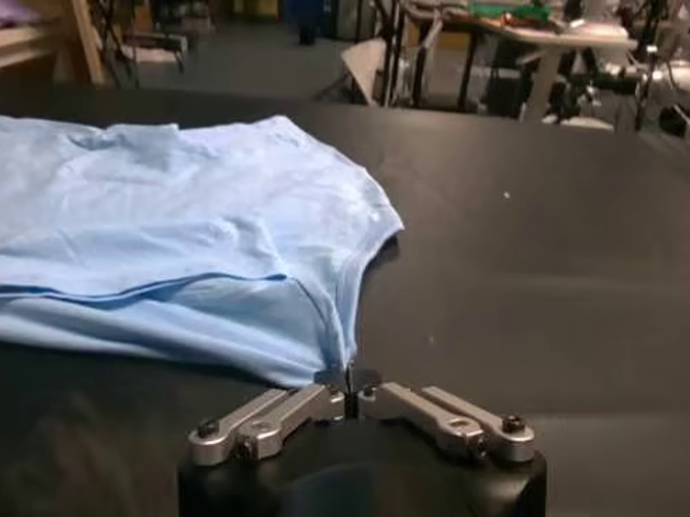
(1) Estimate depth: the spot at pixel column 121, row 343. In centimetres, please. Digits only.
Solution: 24
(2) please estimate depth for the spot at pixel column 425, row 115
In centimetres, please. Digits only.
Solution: 62
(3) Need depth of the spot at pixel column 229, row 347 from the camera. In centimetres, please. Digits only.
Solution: 25
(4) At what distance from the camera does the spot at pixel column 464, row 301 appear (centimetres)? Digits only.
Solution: 29
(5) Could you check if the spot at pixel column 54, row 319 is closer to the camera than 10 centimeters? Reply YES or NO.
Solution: NO
